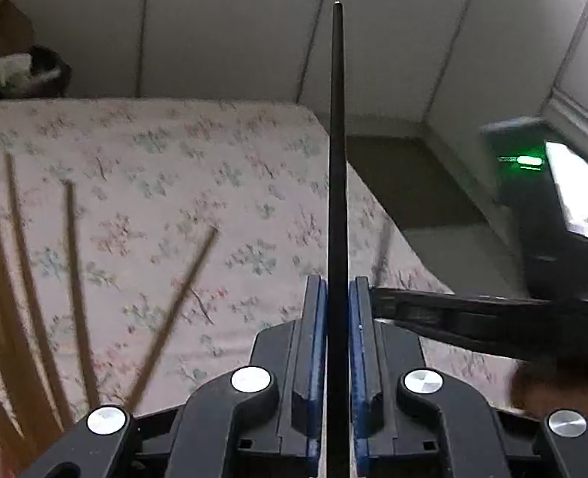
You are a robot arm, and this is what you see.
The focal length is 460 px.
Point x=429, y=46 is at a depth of 1107 mm.
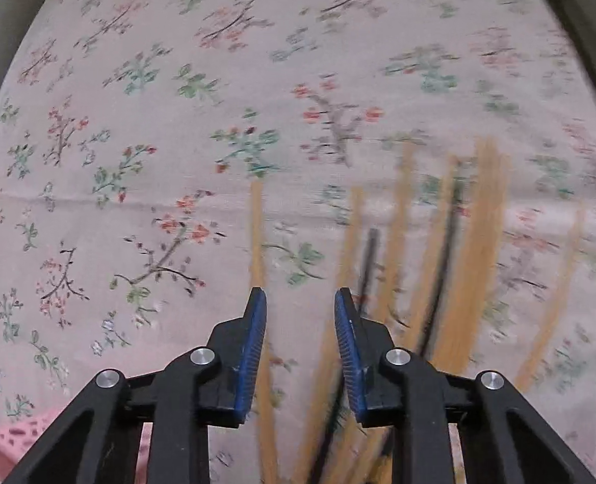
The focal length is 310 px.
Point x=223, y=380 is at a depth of 72 mm.
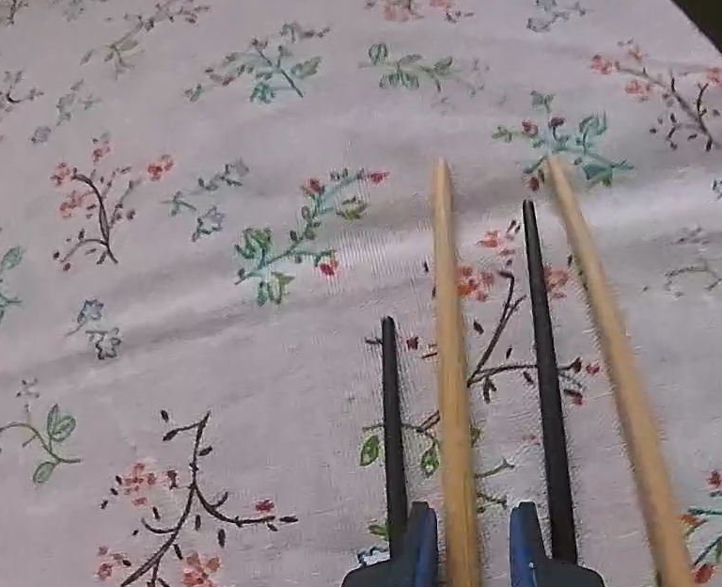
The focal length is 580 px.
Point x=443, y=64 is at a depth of 194 mm.
